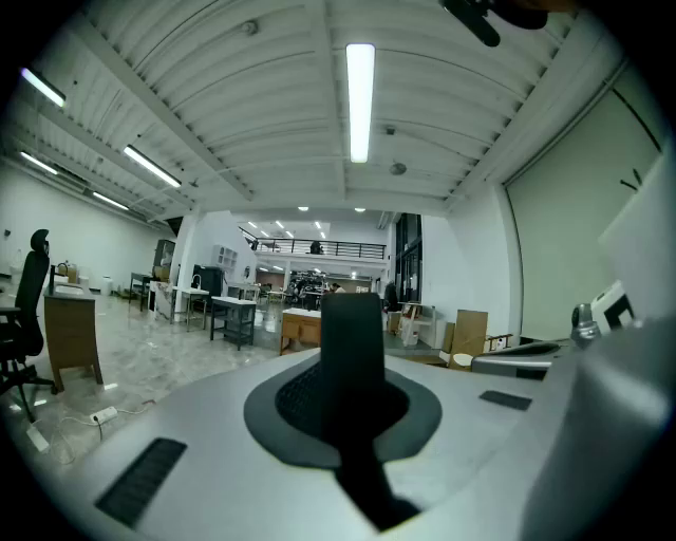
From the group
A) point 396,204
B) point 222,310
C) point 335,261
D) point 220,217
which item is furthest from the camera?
point 335,261

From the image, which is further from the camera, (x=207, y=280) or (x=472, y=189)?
(x=207, y=280)

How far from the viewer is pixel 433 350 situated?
7.447 ft

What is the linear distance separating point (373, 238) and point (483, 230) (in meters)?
5.847

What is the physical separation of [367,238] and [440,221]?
15.348ft

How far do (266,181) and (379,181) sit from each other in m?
1.939

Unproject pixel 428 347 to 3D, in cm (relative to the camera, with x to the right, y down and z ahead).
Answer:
(160.6, 135.1, 242.2)

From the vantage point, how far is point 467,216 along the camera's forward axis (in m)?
1.995

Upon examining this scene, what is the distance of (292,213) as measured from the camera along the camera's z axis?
614.0 centimetres

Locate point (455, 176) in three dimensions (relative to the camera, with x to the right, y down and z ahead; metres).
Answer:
(1.771, -1.391, 1.851)

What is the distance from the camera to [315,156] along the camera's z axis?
1888 millimetres

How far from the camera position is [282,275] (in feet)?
22.284

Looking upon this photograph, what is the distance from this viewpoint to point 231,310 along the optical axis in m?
2.584

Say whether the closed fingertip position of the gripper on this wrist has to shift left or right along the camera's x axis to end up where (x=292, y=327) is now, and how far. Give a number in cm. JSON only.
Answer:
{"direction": "left", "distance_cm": 64.1}

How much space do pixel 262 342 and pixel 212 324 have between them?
3.086 feet

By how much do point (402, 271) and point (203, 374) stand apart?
20.983 feet

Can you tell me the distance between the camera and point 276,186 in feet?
8.648

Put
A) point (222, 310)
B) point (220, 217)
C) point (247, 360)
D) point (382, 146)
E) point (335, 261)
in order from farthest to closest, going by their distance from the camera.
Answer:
point (335, 261), point (220, 217), point (222, 310), point (247, 360), point (382, 146)

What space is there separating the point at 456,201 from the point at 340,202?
6.545ft

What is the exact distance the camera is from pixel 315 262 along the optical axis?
7083 mm

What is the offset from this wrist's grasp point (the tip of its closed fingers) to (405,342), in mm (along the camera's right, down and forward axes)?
(1207, 1241, 2461)

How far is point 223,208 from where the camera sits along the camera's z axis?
2.994 metres

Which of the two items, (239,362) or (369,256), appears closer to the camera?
(239,362)

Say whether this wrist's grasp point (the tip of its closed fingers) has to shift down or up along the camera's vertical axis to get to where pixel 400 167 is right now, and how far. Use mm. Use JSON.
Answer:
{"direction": "up", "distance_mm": 1195}

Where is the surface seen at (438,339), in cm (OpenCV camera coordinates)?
(172.6, 117.6, 230.8)

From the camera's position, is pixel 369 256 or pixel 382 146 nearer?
pixel 382 146

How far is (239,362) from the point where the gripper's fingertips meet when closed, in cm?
246.8
